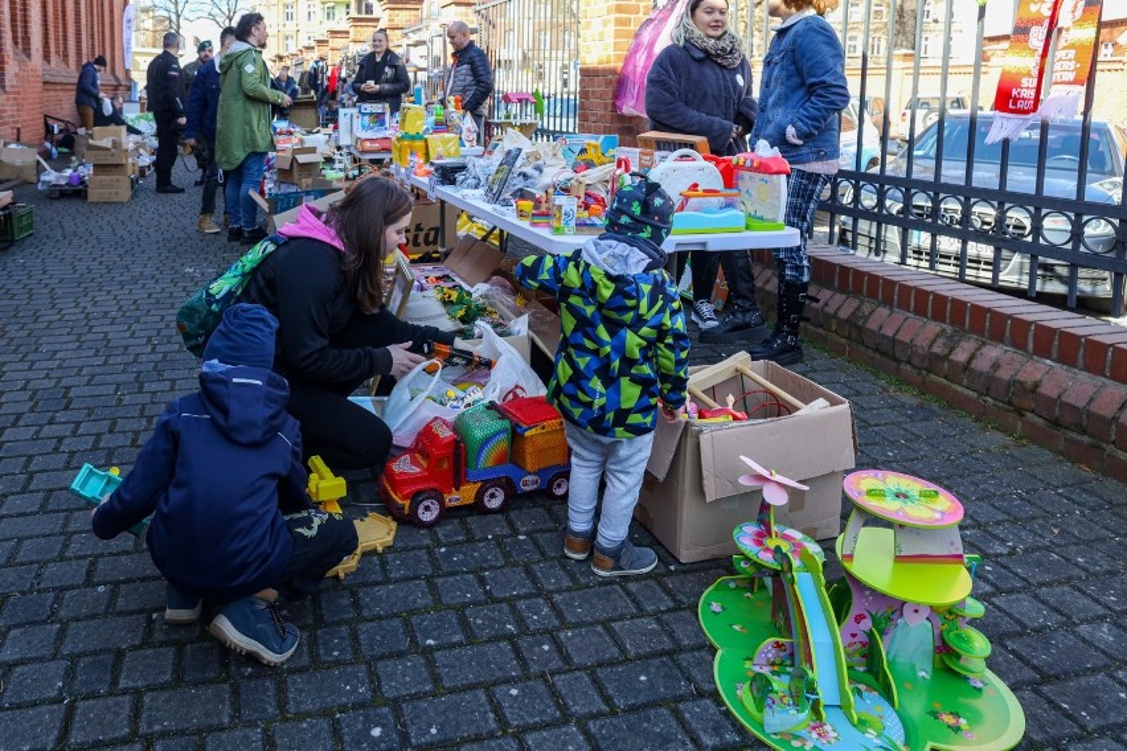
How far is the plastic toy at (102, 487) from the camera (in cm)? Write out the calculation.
Opposite edges: (78, 471), (150, 520)
Actual size ~ 27.6 cm
Size in pixels = sqrt((150 - 78)**2 + (520 - 471)**2) = 87 px
Focal length ~ 1010 px
Distance from the camera = focal length * actual size / size in pixels = 1010 * 27.6 / 87 = 320.4 cm
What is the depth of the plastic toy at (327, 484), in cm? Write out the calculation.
Opposite edges: (320, 457), (320, 509)
Actual size ~ 19.7 cm
Size in pixels = 509 - 457 = 52 px
Distance from the camera = focal length * actual size / size in pixels = 1010 * 19.7 / 52 = 382.6 cm
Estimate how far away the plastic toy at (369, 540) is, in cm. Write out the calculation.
Opposite edges: (326, 576), (397, 526)
Actual size ~ 32.4 cm
Size in pixels = sqrt((397 - 326)**2 + (576 - 526)**2) = 87 px
Distance from the camera = focal length * actual size / size in pixels = 1010 * 32.4 / 87 = 376.1 cm
